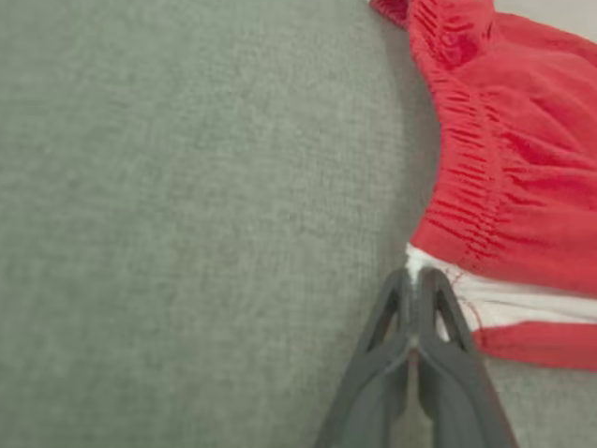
<question>From where this photo was taken, how far away is the point at <195, 197>? Use a full sentence.</question>
<answer>The depth of the point at <195, 197> is 4.3 inches.</answer>
<question>If you measured from the camera, would the point at <342, 336> or the point at <391, 196> be closer? Use a full sentence.</question>
<answer>Comparing the point at <342, 336> with the point at <391, 196>, the nearer to the camera is the point at <342, 336>.</answer>
<question>Quick sanity check: the point at <0, 125> more than 2.1 inches out from the camera?</question>
<answer>yes</answer>
